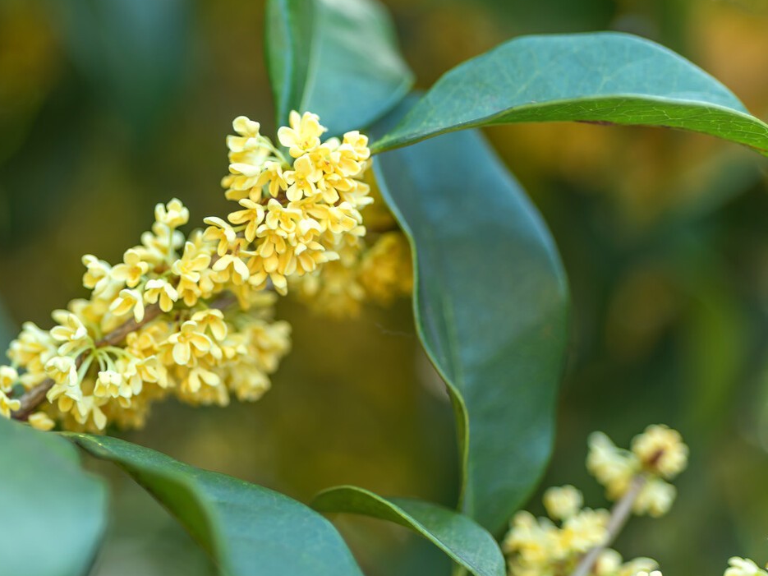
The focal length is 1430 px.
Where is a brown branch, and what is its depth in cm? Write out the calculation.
Pixel: (103, 343)
Opposite edges: (12, 412), (229, 293)
Size in pixels = sqrt((229 - 12)**2 + (412 - 293)**2) = 247 px
Real size ~ 4.4 cm
Depth = focal length * real size / size in pixels = 1430 * 4.4 / 247 = 25.5 cm
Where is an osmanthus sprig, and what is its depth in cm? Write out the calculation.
Pixel: (204, 289)
Opposite edges: (12, 417), (370, 156)
Size in pixels = sqrt((370 - 12)**2 + (417 - 156)**2) = 443 px
Real size ~ 7.8 cm
Depth = focal length * real size / size in pixels = 1430 * 7.8 / 443 = 25.2 cm
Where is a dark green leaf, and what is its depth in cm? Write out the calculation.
Pixel: (484, 309)
Opposite edges: (448, 137), (522, 501)
Size in pixels = sqrt((522 - 448)**2 + (501 - 137)**2) = 371 px
Real size ~ 7.5 cm
Depth = focal length * real size / size in pixels = 1430 * 7.5 / 371 = 28.9 cm
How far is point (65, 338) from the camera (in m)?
0.252
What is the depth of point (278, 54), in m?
0.275
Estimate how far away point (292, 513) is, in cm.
22.5
